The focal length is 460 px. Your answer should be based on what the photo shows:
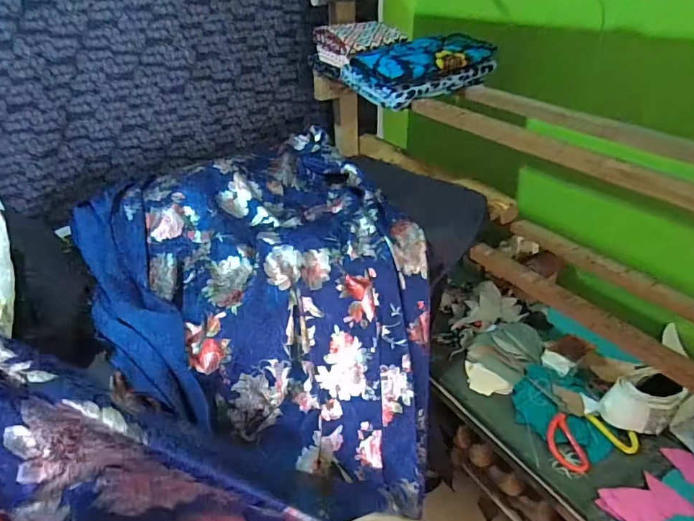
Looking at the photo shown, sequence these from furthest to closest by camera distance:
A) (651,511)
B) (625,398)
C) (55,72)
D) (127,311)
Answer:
(55,72) → (625,398) → (651,511) → (127,311)

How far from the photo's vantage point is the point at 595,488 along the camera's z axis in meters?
0.758

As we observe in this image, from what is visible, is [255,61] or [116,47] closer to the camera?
[116,47]

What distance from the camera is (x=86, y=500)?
287 millimetres

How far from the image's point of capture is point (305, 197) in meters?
1.047

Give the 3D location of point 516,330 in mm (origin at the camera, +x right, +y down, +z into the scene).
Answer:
(355, 153, 1004)

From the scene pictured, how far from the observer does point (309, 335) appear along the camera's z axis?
796 millimetres

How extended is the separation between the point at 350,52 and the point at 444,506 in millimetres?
1253

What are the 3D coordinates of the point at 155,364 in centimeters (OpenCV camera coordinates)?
(-26.6, 14.5, 61.3)

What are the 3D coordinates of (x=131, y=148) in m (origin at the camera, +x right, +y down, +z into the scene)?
(-0.522, -0.268, 1.106)

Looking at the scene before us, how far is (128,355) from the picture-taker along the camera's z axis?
606 mm

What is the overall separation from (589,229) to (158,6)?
3.827 feet

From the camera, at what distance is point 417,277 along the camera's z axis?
89.6 cm

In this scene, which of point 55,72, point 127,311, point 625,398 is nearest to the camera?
point 127,311

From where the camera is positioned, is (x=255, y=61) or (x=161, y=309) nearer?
(x=161, y=309)

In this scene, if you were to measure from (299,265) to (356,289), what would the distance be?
4.33 inches

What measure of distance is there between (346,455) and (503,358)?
1.276 feet

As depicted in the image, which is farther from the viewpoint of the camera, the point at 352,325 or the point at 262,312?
the point at 352,325

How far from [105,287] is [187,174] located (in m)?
0.333

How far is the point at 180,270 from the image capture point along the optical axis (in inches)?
31.95

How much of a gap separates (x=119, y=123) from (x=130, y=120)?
0.026 m

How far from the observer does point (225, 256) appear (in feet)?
2.673

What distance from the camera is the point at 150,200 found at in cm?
88.6
